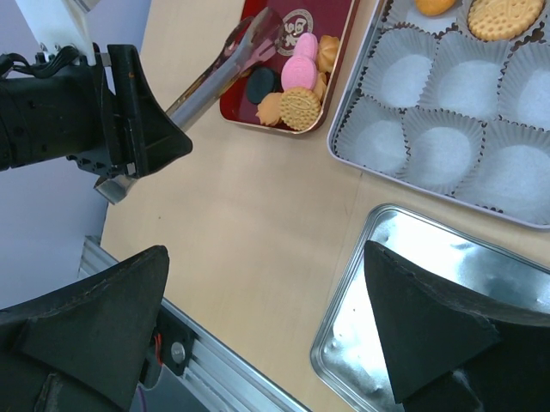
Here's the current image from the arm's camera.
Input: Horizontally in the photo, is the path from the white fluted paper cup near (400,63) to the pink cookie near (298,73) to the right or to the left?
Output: Left.
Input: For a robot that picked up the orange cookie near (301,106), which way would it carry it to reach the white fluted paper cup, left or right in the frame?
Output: Right.
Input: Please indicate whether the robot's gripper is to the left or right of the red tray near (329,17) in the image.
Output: Left.
